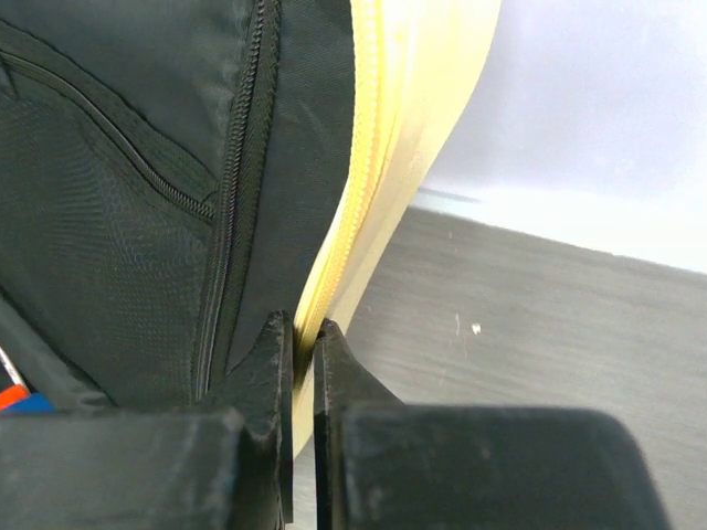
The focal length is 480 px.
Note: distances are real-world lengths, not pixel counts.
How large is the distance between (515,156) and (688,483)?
0.296 meters

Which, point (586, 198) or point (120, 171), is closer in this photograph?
point (120, 171)

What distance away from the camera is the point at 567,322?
1.462ft

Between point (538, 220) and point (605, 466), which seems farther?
point (538, 220)

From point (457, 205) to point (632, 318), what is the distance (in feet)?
0.610

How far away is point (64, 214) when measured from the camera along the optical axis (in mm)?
260

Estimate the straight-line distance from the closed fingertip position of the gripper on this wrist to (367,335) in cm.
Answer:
31.5

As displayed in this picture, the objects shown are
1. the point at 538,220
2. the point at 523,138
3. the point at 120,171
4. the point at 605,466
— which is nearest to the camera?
the point at 605,466

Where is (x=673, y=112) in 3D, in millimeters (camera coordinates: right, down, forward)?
(205, -98, 322)

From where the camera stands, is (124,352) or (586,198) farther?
(586,198)

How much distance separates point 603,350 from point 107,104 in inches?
16.83

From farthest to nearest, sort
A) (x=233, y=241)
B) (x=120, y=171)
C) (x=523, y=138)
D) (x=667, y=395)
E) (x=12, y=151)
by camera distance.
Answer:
(x=667, y=395) → (x=523, y=138) → (x=12, y=151) → (x=120, y=171) → (x=233, y=241)

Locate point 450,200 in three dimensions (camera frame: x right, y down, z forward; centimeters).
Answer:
(9.7, -6.6, 49.5)

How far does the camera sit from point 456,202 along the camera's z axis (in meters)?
0.494

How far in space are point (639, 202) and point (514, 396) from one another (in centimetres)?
19.6

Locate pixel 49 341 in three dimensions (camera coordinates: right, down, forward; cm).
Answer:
(-22.5, 5.7, 33.4)

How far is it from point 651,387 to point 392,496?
47.3 centimetres

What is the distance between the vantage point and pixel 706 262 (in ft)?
1.483

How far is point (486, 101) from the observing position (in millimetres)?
361

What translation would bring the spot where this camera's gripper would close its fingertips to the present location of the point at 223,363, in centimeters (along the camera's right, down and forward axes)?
(-4.2, 2.4, 5.7)

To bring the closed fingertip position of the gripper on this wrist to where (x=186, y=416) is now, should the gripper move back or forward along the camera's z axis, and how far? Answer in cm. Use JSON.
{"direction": "back", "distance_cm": 11.6}

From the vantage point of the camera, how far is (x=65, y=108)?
236 mm

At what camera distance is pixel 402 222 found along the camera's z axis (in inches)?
19.45

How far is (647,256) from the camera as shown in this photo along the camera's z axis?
458mm

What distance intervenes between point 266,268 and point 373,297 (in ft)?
0.968

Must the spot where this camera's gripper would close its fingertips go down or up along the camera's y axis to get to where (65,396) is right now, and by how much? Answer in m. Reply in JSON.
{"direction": "down", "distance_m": 0.073}

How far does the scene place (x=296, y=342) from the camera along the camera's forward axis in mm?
119
